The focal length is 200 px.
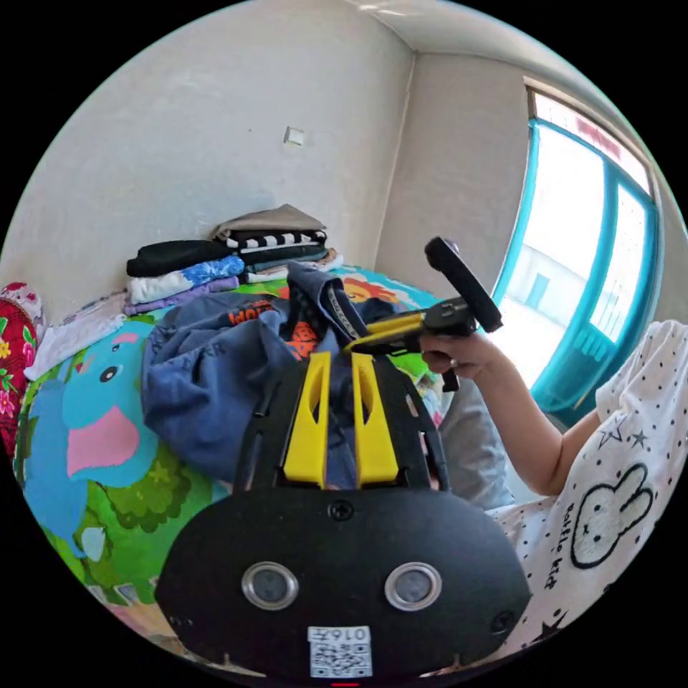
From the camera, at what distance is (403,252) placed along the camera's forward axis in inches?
76.10

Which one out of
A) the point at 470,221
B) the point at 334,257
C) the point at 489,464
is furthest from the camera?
the point at 470,221

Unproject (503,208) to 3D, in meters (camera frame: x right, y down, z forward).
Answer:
(1.308, -1.202, 1.127)

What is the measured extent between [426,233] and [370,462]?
216.7 cm

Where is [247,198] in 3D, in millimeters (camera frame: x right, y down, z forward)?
(-579, -877, 881)

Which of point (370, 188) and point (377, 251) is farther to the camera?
point (377, 251)

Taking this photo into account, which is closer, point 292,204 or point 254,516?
point 254,516

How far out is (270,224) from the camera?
2.486ft

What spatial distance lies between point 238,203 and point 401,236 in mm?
1607

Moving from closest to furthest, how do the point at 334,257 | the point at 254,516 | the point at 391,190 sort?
the point at 254,516
the point at 334,257
the point at 391,190

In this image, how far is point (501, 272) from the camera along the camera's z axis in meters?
1.36

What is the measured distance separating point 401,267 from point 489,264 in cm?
90.7

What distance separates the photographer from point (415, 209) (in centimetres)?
167.2

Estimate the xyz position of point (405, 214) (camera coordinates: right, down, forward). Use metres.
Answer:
(0.597, -1.406, 1.754)

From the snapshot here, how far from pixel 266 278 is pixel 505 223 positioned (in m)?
1.88

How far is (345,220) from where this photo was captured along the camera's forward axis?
1.56m

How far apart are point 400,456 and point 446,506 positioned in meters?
0.02

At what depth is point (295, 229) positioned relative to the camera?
32.46 inches

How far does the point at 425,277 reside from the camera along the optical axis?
188.0cm

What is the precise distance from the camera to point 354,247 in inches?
71.79

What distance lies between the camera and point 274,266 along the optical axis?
0.84 m

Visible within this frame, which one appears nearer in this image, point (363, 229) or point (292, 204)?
point (292, 204)

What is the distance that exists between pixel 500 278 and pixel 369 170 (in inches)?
60.05
